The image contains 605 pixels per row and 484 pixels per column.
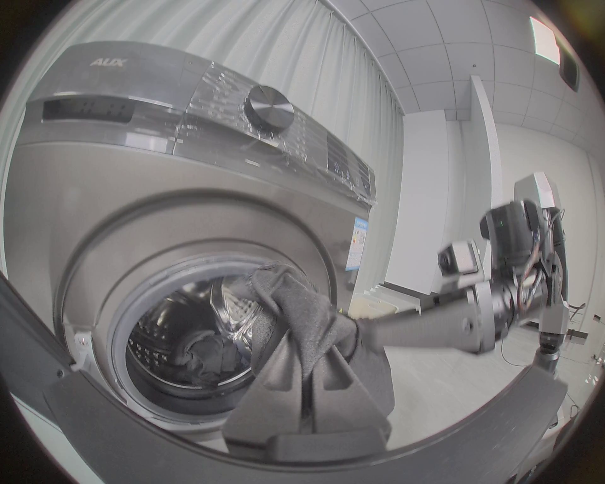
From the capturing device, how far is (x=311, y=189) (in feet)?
0.757

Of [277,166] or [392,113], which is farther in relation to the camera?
[392,113]

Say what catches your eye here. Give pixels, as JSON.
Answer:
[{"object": "ceiling panel", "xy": [544, 39]}]

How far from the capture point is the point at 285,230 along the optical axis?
0.227m

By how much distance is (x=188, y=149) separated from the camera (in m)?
0.121

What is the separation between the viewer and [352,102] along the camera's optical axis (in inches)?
45.06

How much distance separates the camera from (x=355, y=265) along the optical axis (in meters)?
0.368

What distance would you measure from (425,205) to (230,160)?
2.711 metres

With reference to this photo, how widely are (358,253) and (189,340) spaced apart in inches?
18.21

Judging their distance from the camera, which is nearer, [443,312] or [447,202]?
[443,312]

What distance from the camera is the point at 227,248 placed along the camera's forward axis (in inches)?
7.04

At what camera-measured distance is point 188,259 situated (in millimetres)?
150

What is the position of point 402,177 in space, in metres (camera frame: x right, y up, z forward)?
(1.610, 1.027, 2.297)

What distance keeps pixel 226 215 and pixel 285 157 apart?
99mm

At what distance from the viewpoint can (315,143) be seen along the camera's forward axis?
22.0 cm

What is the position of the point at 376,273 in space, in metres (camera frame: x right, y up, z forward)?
(0.999, -0.433, 2.085)

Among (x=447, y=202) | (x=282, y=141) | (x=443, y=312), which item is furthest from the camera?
(x=447, y=202)

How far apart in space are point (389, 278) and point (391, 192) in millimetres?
1319
